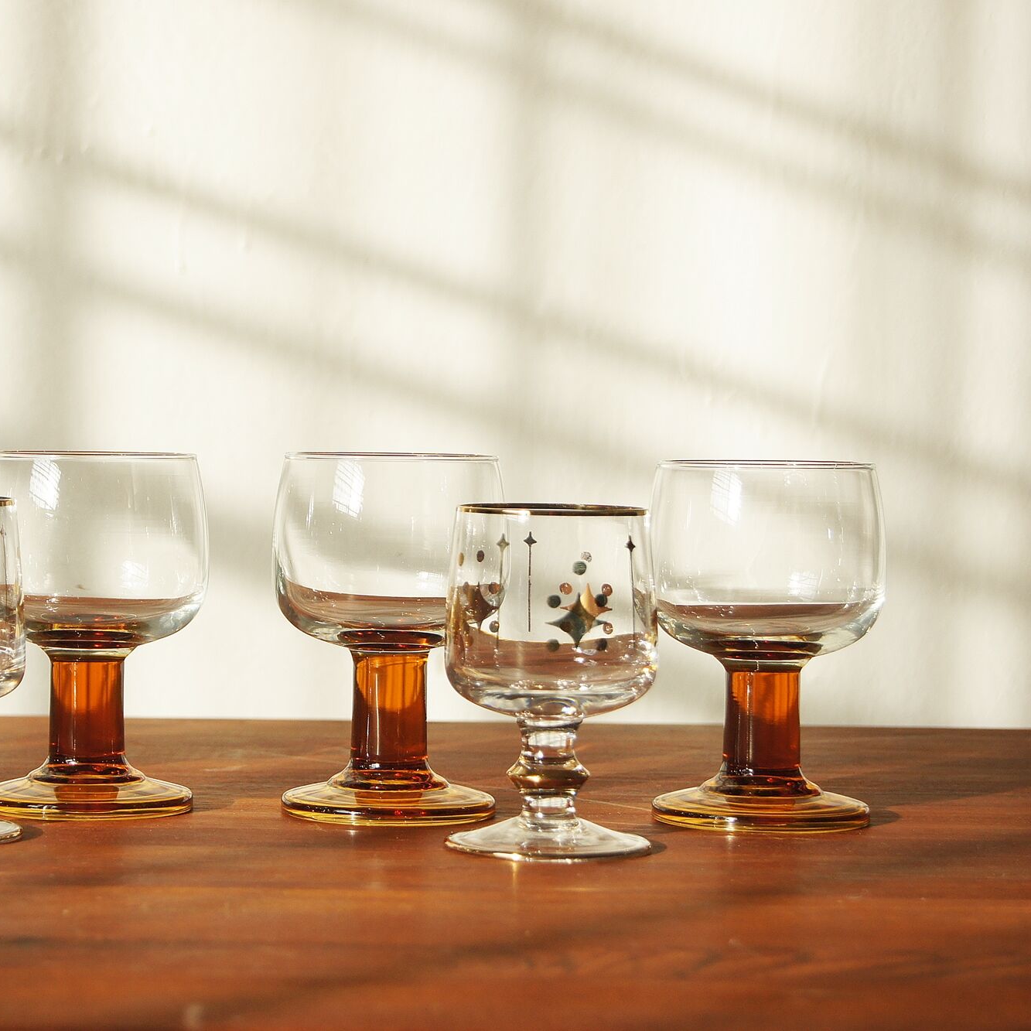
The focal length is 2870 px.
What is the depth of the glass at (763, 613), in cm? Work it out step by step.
Edges: (766, 459), (766, 832)
Physical span ≈ 12.5 cm
Span in pixels = 832 - 459 = 373 px
Distance = focal length * physical span / span in pixels = 2870 * 12.5 / 373 = 96.2 cm
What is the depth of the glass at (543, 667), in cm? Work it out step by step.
Edges: (550, 504), (550, 861)
Physical span ≈ 11.2 cm
Span in pixels = 861 - 504 = 357 px
Distance = focal length * physical span / span in pixels = 2870 * 11.2 / 357 = 90.0 cm
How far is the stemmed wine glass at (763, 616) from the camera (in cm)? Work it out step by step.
Edges: (768, 459), (768, 831)
Physical span ≈ 12.5 cm
Span in pixels = 831 - 459 = 372 px
Distance = focal length * physical span / span in pixels = 2870 * 12.5 / 372 = 96.4 cm
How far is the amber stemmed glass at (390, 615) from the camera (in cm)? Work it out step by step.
Edges: (387, 451), (376, 826)
Physical span ≈ 12.7 cm
Span in pixels = sqrt((387 - 376)^2 + (826 - 451)^2) = 375 px
Distance = focal length * physical span / span in pixels = 2870 * 12.7 / 375 = 97.2 cm
